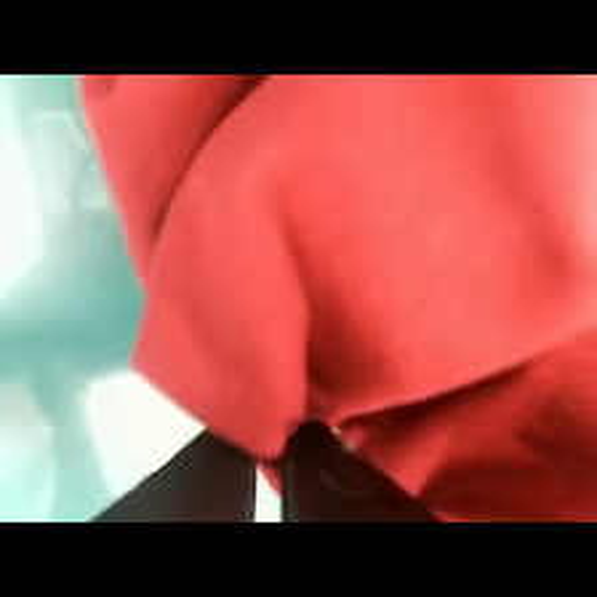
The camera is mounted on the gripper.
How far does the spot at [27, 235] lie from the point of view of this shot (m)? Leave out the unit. 0.156
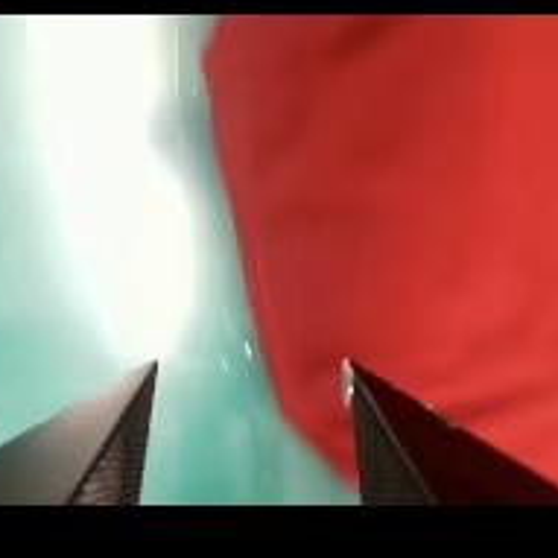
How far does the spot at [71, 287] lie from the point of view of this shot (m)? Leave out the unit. 0.300
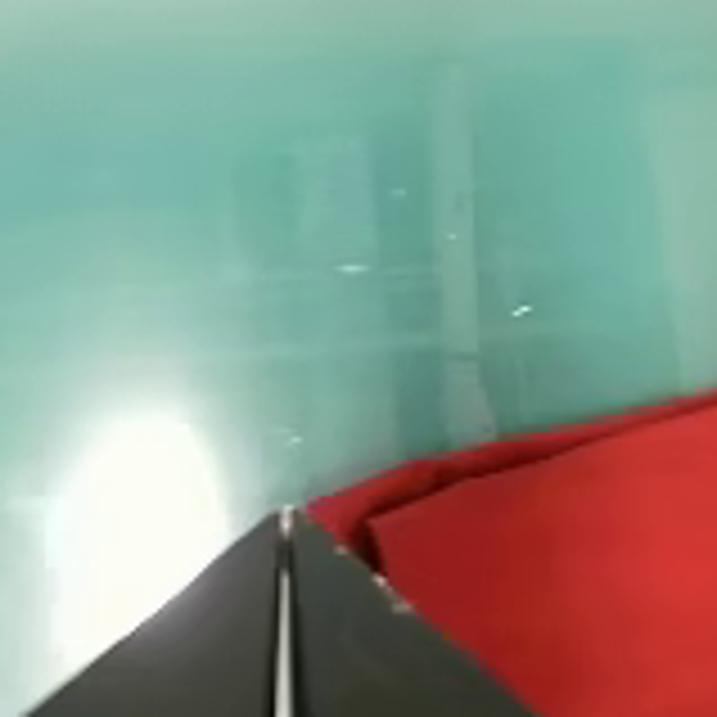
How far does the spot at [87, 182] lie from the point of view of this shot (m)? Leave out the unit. 0.494
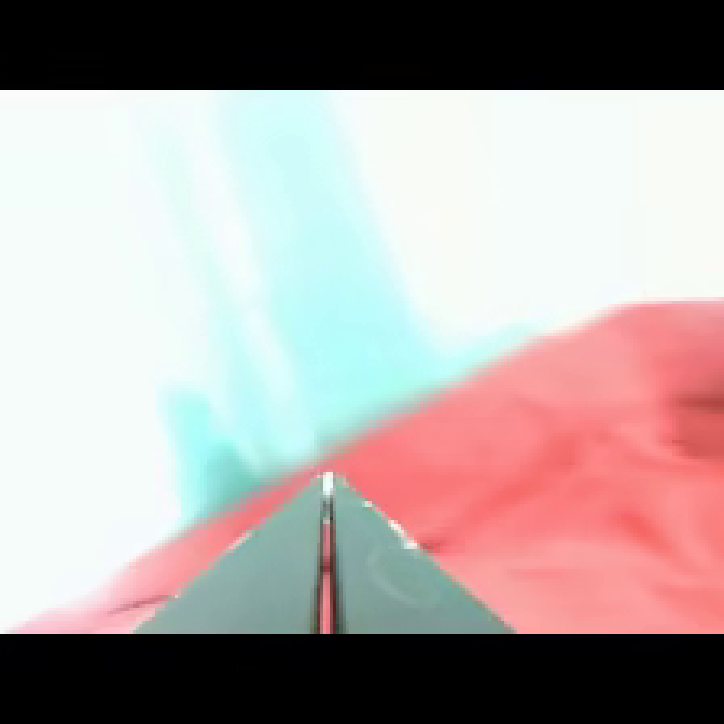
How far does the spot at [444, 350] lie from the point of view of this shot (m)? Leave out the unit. 0.369
